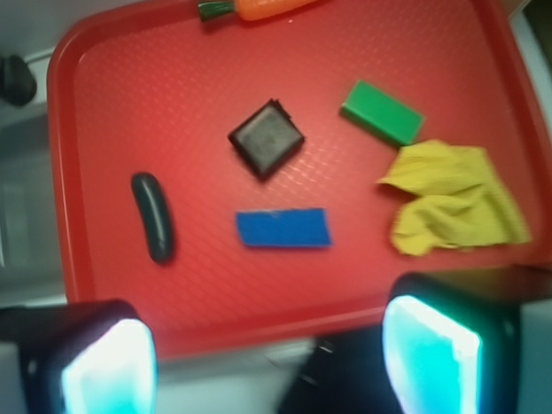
[request] What's the spatial distance between the spot at column 55, row 111 and the spot at column 400, row 129, in inches?
[reply] 11.3
[request] Tell me how far into the scene the spot at column 55, row 111 sits, measured from the camera. Report lengths in inches.
[reply] 10.3
[request] Any idea how far the spot at column 419, row 96 is from the spot at column 202, row 73, in inches?
[reply] 7.3
[request] What's the distance between the spot at column 332, row 199 and the spot at column 405, row 56, in inches?
[reply] 5.5
